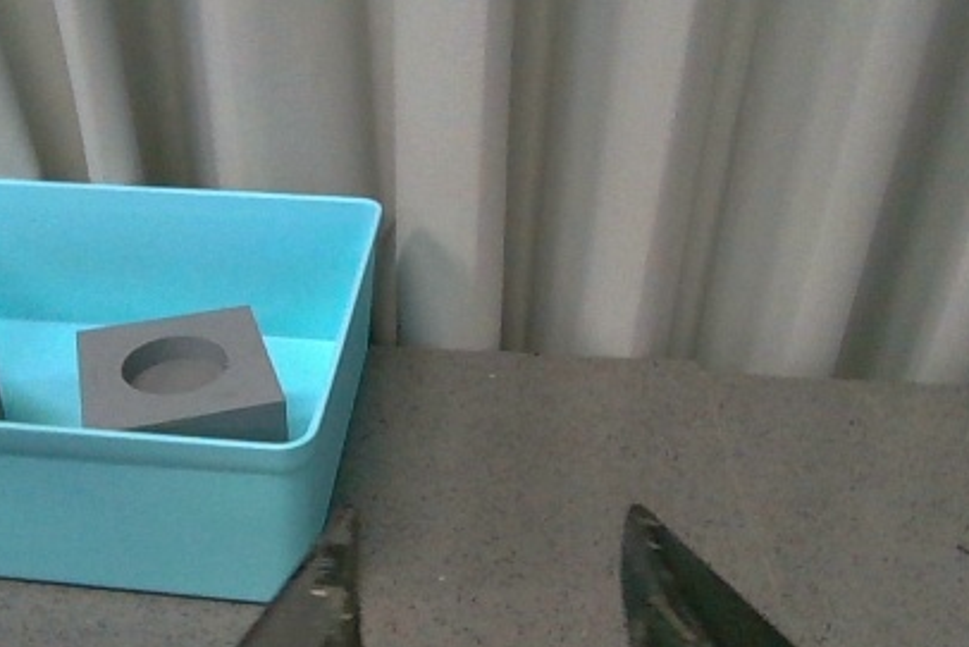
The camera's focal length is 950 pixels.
Operator: Determine if the end effector, advanced 400 mm along its pointing direction, would still be short of the blue box at x=34, y=495. (Y/N)
Robot: N
Operator: To center the gripper on the blue box at x=34, y=495, go left or right?
Robot: Should be left.
